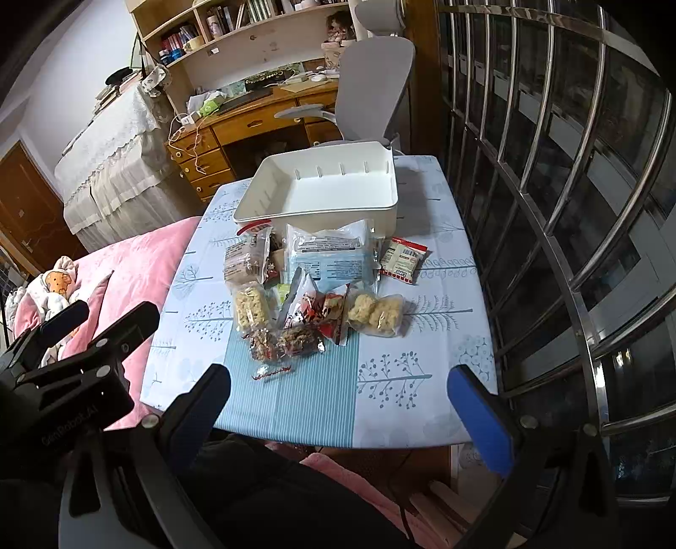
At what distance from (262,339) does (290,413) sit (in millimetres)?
123

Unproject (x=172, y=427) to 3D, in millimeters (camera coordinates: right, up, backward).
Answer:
(-55, -45, -64)

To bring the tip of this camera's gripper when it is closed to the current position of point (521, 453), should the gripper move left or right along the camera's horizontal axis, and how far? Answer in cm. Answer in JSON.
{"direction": "right", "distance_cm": 5.3}

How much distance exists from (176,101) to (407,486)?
2.325 m

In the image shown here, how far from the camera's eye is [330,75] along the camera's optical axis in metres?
1.044

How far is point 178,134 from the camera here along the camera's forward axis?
43.58 inches

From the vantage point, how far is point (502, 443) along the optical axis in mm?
61

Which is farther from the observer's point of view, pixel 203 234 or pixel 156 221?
pixel 156 221

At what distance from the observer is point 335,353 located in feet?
1.275

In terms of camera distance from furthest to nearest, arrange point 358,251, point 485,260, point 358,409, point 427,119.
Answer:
point 427,119 > point 485,260 > point 358,251 > point 358,409

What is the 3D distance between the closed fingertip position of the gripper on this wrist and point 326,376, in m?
0.260

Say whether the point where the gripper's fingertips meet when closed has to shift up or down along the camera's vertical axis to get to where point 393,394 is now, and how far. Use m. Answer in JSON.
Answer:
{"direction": "down", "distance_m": 0.111}

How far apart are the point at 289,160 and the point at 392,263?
0.398 meters

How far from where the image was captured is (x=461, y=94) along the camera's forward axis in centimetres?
57.6

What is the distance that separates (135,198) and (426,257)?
1878 millimetres

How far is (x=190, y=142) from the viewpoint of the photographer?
3.735ft

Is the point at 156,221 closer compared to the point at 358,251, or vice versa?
the point at 358,251

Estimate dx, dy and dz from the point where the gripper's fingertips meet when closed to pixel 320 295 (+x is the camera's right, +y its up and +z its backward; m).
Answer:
(-0.027, 0.028, -0.246)

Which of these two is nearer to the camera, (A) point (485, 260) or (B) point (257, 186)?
(B) point (257, 186)

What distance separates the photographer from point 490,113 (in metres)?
0.451

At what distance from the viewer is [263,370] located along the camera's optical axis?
39.3 centimetres

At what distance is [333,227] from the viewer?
18.46 inches

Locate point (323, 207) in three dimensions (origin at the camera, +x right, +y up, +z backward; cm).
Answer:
(-3.4, 18.9, -57.5)

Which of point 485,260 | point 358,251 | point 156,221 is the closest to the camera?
point 358,251

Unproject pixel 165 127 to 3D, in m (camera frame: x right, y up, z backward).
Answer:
(-1.107, 1.042, -1.136)

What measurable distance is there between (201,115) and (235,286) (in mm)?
1424

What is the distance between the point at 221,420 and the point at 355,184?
58.1 centimetres
